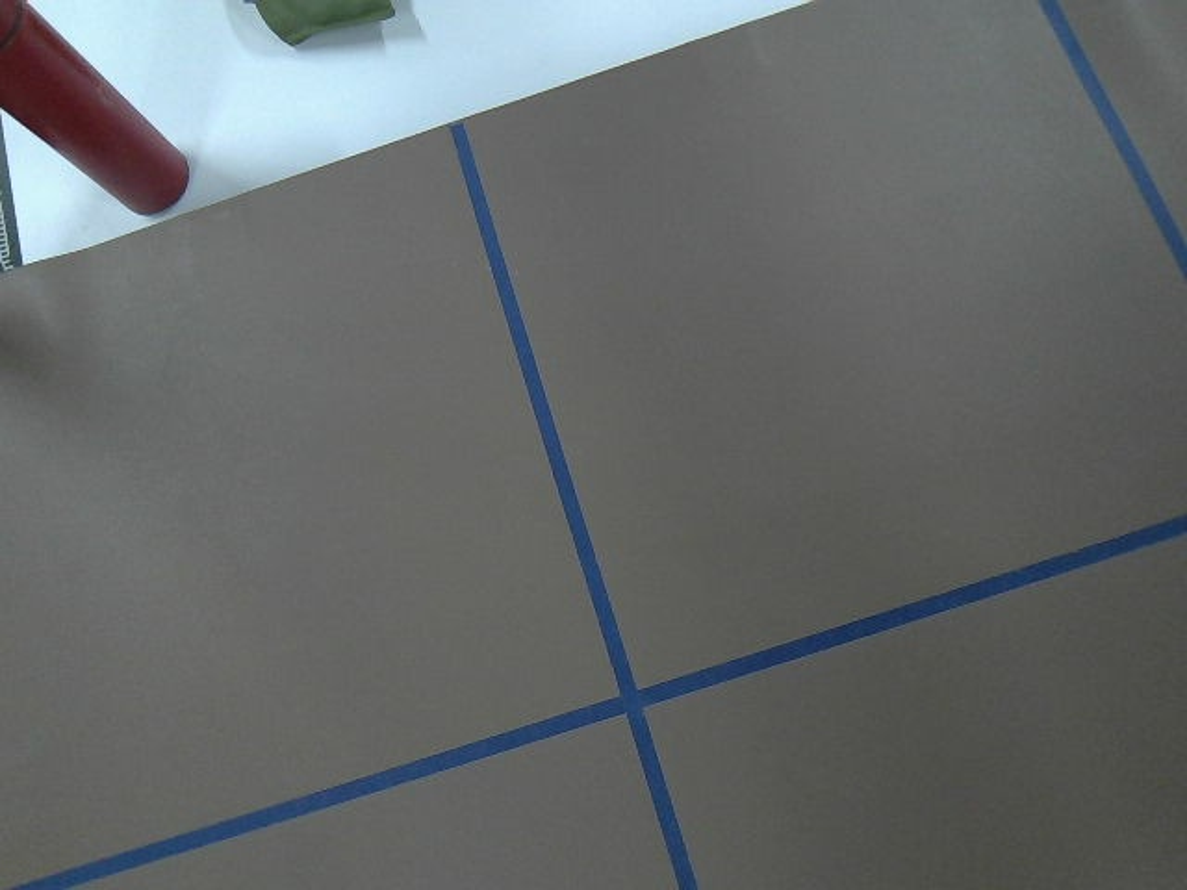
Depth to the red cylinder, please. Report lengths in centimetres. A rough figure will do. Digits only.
58
